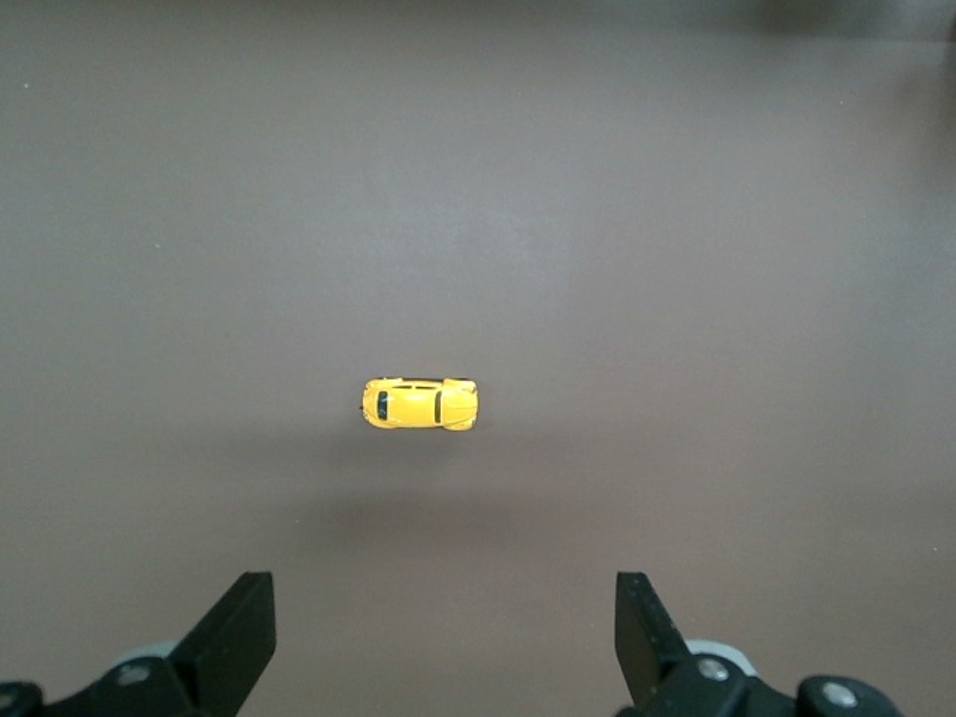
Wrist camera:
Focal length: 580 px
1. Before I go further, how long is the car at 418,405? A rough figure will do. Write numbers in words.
One hundred eight millimetres
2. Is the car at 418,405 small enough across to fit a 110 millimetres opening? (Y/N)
Y
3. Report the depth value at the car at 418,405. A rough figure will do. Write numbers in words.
Five hundred twenty-three millimetres
